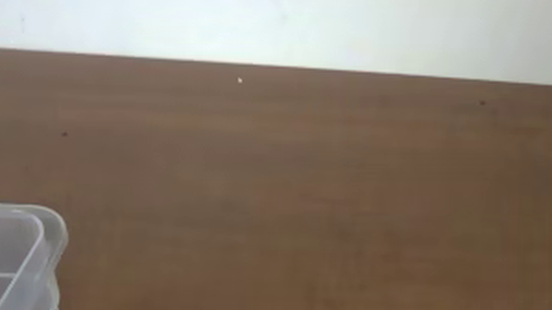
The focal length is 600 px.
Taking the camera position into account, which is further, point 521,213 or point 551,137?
point 551,137

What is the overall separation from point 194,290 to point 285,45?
0.332 meters

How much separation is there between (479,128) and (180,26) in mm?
314

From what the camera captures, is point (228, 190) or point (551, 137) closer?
point (228, 190)

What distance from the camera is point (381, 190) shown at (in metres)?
0.431

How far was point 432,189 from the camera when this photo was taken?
432 millimetres

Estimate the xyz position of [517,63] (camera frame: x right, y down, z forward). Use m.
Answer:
(0.248, -0.094, 0.587)

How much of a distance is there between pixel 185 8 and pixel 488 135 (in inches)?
12.64

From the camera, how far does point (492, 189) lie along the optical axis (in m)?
0.430

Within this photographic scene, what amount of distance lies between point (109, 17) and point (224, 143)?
223 millimetres

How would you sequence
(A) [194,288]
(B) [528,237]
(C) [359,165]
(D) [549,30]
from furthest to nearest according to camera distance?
1. (D) [549,30]
2. (C) [359,165]
3. (B) [528,237]
4. (A) [194,288]

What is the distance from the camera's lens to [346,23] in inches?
23.51

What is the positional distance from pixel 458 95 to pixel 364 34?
113 millimetres

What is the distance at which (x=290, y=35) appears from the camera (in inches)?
24.11

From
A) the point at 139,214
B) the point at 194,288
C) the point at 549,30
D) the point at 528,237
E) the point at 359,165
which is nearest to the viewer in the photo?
the point at 194,288

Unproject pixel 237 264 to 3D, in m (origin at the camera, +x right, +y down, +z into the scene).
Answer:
(-0.022, 0.067, 0.370)

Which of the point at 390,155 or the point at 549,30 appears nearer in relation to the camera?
the point at 390,155

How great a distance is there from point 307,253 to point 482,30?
1.089 ft

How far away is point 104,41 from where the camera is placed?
0.647 meters

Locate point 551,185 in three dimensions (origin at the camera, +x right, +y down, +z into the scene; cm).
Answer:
(21.0, 2.3, 43.3)

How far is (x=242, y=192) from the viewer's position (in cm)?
43.6

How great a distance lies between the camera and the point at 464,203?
16.33 inches

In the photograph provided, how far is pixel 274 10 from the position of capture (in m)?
0.603
